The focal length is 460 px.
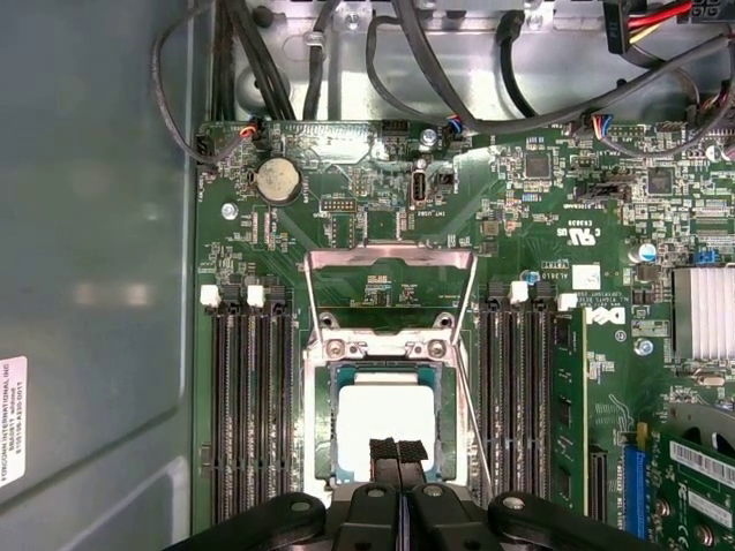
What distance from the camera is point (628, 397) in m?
0.211

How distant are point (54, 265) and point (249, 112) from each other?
5.56 inches

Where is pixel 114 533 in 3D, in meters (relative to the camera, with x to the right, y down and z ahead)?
(-0.087, 0.089, 0.155)

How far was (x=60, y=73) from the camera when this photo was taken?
127mm

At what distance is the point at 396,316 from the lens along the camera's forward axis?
0.703ft

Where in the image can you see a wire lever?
[465,380]

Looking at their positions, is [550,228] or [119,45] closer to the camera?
[119,45]

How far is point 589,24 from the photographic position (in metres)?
0.235

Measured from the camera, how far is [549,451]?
207mm

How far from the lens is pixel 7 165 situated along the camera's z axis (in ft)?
0.357

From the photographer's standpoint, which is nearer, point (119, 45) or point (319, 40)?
point (119, 45)

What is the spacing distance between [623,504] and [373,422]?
0.404ft

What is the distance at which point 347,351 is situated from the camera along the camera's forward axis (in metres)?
0.208

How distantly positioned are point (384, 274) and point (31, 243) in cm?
13.7

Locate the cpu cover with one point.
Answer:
(391, 256)

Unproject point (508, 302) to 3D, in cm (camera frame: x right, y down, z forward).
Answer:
(6.4, 1.2, 20.6)

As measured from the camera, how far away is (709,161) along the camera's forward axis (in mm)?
216

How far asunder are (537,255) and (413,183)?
2.66 inches

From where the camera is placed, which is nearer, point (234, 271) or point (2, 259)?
point (2, 259)
